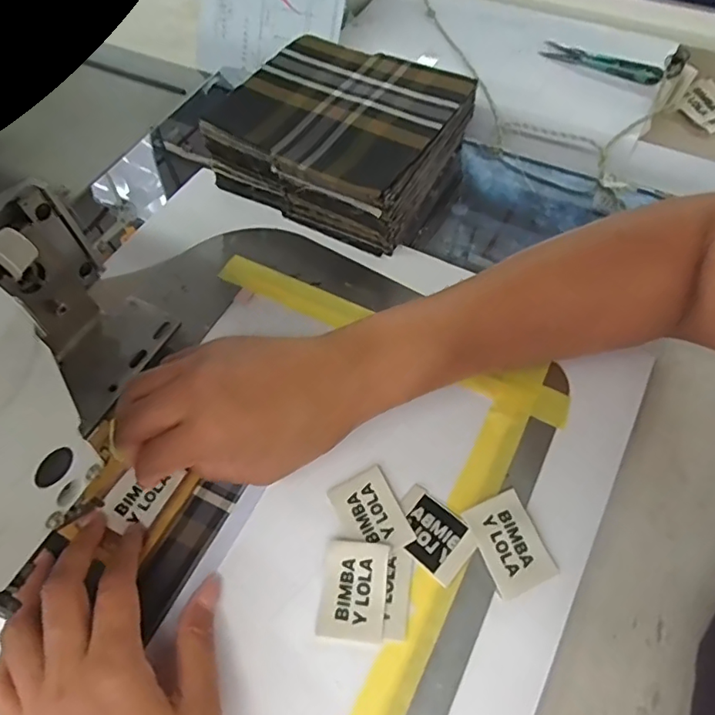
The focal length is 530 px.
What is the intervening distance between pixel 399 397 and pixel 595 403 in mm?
139

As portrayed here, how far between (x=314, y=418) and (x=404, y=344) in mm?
63

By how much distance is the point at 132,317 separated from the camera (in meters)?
0.37

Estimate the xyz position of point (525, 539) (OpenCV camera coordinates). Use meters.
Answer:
(0.093, 0.101, 0.294)

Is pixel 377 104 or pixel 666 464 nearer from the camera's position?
pixel 666 464

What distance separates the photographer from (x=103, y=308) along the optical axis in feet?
1.24

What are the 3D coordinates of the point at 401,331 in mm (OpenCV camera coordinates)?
(24, -14, 290)

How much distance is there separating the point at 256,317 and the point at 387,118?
0.18 m

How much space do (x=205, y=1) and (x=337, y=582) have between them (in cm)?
58.2

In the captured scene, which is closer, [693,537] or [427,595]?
[427,595]

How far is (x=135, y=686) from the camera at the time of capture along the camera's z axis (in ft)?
0.76

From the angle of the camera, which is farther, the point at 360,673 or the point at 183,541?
the point at 183,541

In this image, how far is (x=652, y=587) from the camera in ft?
1.00

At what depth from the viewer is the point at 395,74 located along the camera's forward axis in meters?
0.43

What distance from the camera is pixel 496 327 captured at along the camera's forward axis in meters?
0.29

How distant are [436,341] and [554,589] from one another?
14.6 cm

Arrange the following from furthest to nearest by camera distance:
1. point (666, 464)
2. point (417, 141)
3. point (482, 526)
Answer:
point (417, 141) > point (666, 464) > point (482, 526)

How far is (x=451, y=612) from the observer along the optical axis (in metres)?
0.28

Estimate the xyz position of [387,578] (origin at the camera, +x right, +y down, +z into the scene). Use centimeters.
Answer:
(1.6, 11.9, 28.7)

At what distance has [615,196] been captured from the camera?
0.43 metres

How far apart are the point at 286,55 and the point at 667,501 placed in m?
0.45

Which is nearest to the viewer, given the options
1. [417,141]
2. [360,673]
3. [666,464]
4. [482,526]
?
[360,673]

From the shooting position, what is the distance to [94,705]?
224 millimetres
